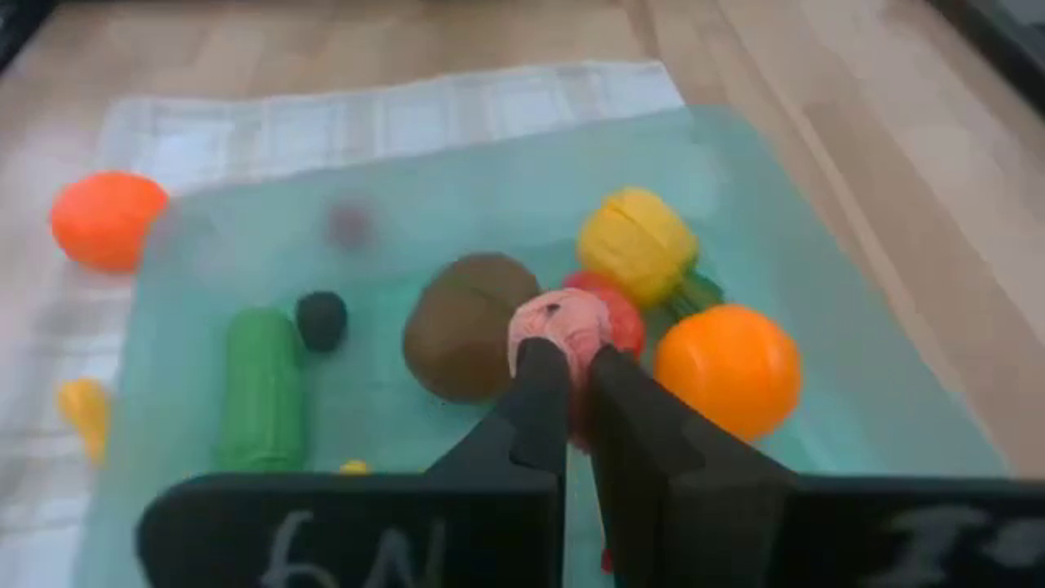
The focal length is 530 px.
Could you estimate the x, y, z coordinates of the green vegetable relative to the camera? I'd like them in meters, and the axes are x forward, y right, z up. [0.210, -0.103, -0.039]
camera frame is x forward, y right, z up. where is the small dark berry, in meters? [0.238, -0.090, -0.013]
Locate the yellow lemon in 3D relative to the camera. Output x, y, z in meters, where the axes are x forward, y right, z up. [0.229, 0.050, 0.021]
